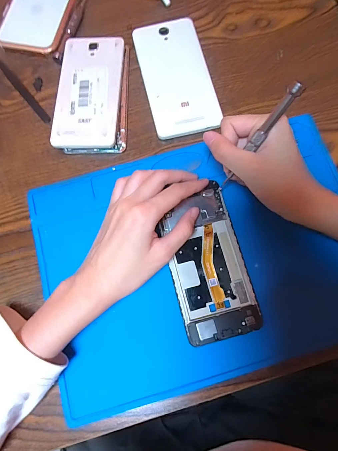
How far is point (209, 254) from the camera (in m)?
0.252
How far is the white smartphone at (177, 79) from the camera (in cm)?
30.9
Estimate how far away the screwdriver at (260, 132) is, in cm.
22.8
